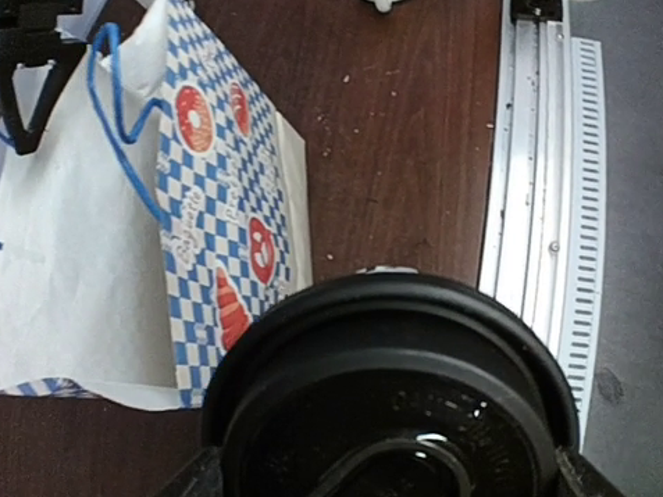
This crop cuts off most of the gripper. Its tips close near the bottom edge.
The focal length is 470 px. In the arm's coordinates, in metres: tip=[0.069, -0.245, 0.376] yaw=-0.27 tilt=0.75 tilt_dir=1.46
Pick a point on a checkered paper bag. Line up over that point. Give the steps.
Checkered paper bag: pixel (125, 283)
Going straight down, the gripper lands at: (388, 478)
Gap right in the picture ≈ -0.256 m
Gap up in the picture ≈ 0.092 m
Picture right, in the arm's axes = (cos(yaw), sin(yaw)) = (cos(-0.27), sin(-0.27)) = (0.964, -0.267)
Picture up, in the arm's axes = (-sin(yaw), cos(yaw)) = (0.267, 0.964)
Move = gap right * picture right + gap up * picture up = -0.256 * (0.964, -0.267) + 0.092 * (0.267, 0.964) = (-0.222, 0.157) m
New position = tip + move = (0.069, -0.245) + (-0.222, 0.157) = (-0.153, -0.088) m
Length of the move = sqrt((-0.222)^2 + 0.157^2) = 0.272 m
Lined up before moving (within 0.02 m)? 0.272 >= 0.02, so no
